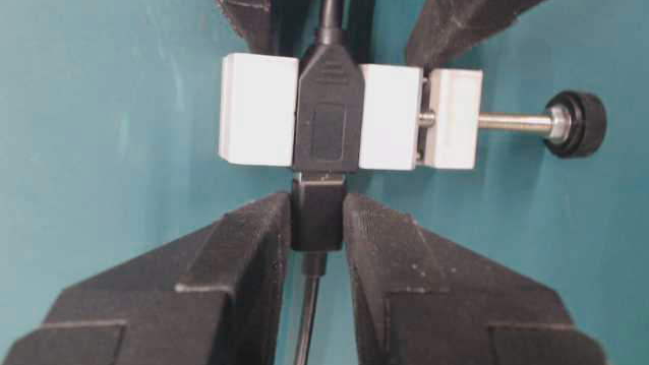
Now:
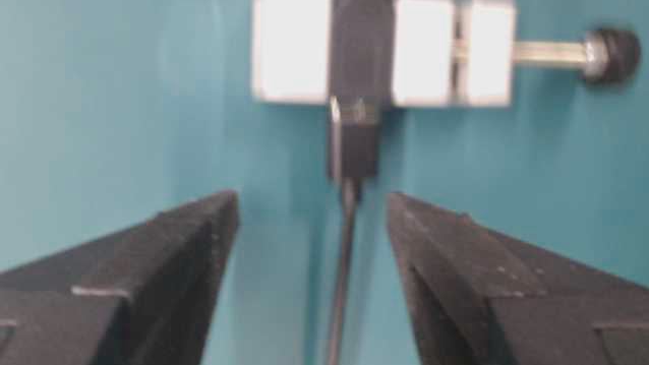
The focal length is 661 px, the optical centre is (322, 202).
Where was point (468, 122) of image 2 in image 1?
[435, 186]
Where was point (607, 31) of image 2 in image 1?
[574, 98]
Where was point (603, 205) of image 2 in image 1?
[570, 266]
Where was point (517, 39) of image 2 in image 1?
[485, 105]
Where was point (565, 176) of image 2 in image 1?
[532, 238]
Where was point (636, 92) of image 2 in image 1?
[602, 154]
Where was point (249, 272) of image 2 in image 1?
hidden
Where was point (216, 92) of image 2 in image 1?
[179, 163]
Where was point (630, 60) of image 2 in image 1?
[593, 132]
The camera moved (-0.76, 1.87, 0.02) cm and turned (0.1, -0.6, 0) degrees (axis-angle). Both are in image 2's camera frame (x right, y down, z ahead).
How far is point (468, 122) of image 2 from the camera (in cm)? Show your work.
In image 1: (435, 186)
Lens distortion: small
Corrected for the turn = (435, 186) rotated by (-0.1, 0.6, 0) degrees = (442, 187)
Parallax in y = 187 - 122 = 65 px
Pixels from centre = 187 - 202 = -15 px
Depth = (focal length · move down - pixels from centre · move ahead) / parallax = (661 · 1.87 - (-15) · 0.02) / 65 = (1236.07 - (-0.3)) / 65 = 1236.37 / 65 = 19.0 cm
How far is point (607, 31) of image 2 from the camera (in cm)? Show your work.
In image 1: (574, 98)
Lens distortion: small
Corrected for the turn = (574, 98) rotated by (-0.1, 0.6, 0) degrees = (582, 99)
Parallax in y = 99 - 31 = 68 px
Pixels from centre = 99 - 202 = -103 px
Depth = (focal length · move down - pixels from centre · move ahead) / parallax = (661 · 1.87 - (-103) · 0.02) / 68 = (1236.07 - (-2.06)) / 68 = 1238.13 / 68 = 18.2 cm
